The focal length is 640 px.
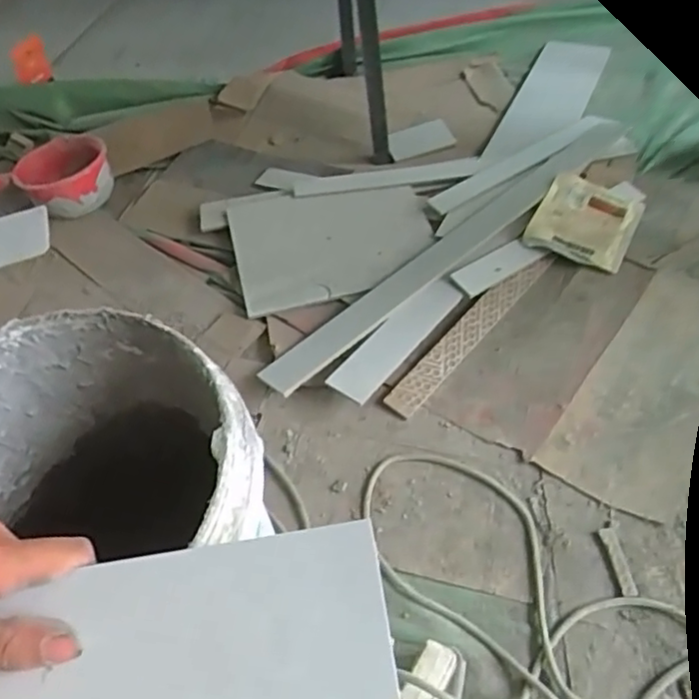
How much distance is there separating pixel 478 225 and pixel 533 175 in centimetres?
19.6

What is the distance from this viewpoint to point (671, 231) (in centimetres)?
105.8

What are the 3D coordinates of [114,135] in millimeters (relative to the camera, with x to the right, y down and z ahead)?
(-531, -484, 1452)

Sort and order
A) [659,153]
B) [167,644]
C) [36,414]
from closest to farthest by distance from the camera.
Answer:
[167,644]
[36,414]
[659,153]

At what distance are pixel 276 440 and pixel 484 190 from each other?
62.0 centimetres

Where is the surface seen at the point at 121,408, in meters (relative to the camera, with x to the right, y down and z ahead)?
(-0.219, 0.057, 0.617)

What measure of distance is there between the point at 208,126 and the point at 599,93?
875 millimetres

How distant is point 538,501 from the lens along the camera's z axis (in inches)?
30.32

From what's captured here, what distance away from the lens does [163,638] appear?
34.6 centimetres

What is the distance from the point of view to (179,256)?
1.142m

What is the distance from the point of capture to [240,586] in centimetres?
35.9

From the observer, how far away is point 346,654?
1.073ft

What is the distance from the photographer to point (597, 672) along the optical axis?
643 millimetres

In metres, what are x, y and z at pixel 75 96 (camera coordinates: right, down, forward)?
(-0.634, -0.586, 1.487)

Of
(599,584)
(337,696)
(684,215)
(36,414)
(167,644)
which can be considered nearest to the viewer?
(337,696)

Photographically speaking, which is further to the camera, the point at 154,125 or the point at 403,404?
the point at 154,125

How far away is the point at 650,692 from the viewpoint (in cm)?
62.1

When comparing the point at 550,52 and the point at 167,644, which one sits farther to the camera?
the point at 550,52

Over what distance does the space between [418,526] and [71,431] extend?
1.328ft

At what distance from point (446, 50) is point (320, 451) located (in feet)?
3.845

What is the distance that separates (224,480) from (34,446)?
298 mm

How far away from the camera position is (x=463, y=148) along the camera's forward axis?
1354 mm
